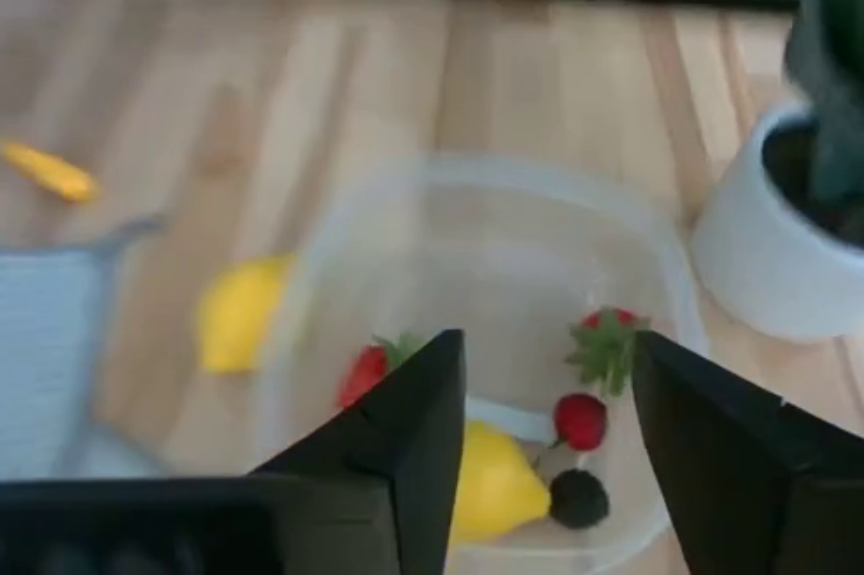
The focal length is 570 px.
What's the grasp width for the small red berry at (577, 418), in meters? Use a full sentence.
Width-wise, the small red berry at (577, 418) comes in at 0.021 m.

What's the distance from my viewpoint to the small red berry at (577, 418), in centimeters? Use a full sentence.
The depth of the small red berry at (577, 418) is 22.9 cm.

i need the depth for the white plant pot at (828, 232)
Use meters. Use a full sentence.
Along the camera's viewing axis, the white plant pot at (828, 232) is 0.239 m out.

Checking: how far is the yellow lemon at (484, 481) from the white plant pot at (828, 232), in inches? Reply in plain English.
Straight-line distance, the yellow lemon at (484, 481) to the white plant pot at (828, 232): 6.8 in.

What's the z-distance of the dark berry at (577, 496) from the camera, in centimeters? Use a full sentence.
In this image, the depth of the dark berry at (577, 496) is roughly 21.7 cm.

